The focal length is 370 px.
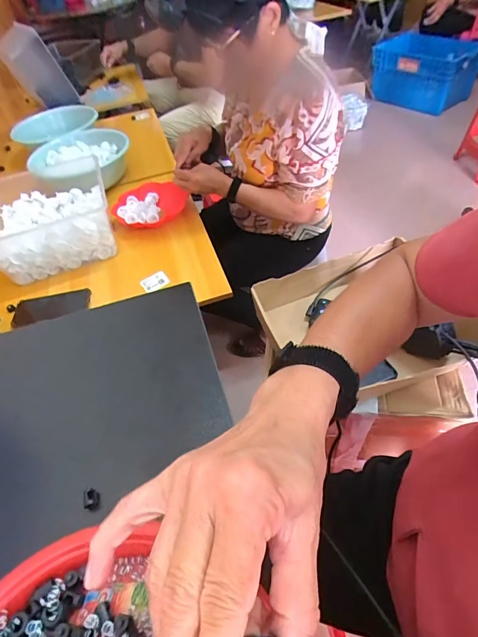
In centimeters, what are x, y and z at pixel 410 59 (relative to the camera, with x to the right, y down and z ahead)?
(104.0, -157.7, 226.0)

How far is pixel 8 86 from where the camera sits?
5.785 feet

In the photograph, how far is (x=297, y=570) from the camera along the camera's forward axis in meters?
0.166

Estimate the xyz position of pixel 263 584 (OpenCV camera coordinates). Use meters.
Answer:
(0.012, 0.128, 0.179)

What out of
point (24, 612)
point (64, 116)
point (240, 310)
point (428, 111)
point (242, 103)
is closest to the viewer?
point (24, 612)

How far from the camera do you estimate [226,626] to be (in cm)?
14.4

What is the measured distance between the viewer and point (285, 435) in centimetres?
19.6

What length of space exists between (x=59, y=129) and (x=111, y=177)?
467 mm

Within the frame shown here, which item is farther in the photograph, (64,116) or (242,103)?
(64,116)

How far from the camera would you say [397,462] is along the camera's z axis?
0.492 metres

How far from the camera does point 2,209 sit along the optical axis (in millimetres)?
968

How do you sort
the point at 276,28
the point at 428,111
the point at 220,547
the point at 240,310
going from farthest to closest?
the point at 428,111
the point at 240,310
the point at 276,28
the point at 220,547

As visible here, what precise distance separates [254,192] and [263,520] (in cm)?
84.0

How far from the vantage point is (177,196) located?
1.050 meters

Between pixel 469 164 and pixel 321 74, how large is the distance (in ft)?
5.489

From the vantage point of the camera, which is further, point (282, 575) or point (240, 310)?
point (240, 310)

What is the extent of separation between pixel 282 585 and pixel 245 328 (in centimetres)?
105.3

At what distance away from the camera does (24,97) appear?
5.875 feet

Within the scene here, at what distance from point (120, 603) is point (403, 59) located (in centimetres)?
283.8

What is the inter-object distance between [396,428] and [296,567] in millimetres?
544

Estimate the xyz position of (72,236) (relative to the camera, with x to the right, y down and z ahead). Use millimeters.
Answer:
(-379, -187, 845)

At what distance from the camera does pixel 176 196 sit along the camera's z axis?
1050 millimetres

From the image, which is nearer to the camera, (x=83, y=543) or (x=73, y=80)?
(x=83, y=543)
